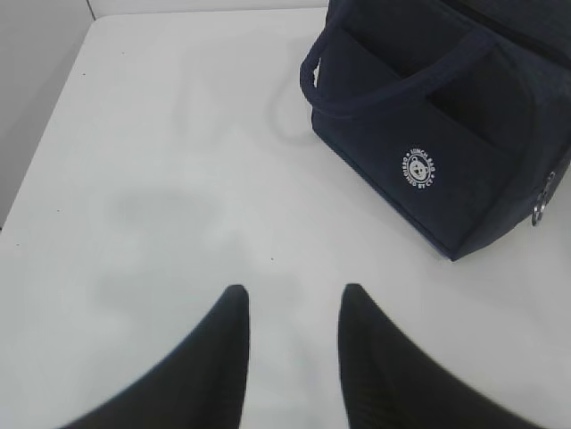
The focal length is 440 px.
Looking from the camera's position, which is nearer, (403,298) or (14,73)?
(403,298)

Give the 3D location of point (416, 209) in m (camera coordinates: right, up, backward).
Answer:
(0.118, -0.009, -0.397)

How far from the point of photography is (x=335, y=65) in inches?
16.01

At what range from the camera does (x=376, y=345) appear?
86 mm

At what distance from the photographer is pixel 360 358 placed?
0.295 ft

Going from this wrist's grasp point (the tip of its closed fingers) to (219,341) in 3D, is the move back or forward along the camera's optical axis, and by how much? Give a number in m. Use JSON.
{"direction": "back", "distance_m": 0.033}

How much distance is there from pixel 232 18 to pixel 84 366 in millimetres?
507

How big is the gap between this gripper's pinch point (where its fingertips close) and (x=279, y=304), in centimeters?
26.4

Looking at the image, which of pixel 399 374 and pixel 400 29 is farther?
pixel 400 29

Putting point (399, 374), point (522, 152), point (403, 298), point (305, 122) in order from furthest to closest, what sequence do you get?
point (305, 122) > point (403, 298) > point (522, 152) > point (399, 374)

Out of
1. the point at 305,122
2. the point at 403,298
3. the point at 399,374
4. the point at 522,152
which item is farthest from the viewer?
the point at 305,122

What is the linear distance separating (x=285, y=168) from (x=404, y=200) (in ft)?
0.434

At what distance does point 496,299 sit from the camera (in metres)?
0.375

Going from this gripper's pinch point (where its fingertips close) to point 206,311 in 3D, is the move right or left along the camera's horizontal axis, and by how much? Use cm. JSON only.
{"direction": "left", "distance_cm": 7.0}

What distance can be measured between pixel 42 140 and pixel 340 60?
13.85 inches

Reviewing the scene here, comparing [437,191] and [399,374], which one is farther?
[437,191]

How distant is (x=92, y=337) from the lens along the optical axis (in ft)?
1.198

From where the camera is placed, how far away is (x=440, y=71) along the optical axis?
28.5 centimetres

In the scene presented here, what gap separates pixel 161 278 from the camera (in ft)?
1.299

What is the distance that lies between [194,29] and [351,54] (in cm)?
34.0

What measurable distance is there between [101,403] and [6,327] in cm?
11.4

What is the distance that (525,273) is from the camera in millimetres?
389

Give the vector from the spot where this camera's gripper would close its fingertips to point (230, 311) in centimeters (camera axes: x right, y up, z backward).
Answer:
(-1.5, 1.0, 2.1)

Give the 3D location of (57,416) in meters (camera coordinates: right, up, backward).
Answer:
(-0.170, -0.160, -0.329)

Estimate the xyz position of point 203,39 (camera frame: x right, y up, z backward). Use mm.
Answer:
(-115, 225, -621)

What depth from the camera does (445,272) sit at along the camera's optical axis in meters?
0.392

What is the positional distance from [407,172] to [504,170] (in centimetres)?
8.9
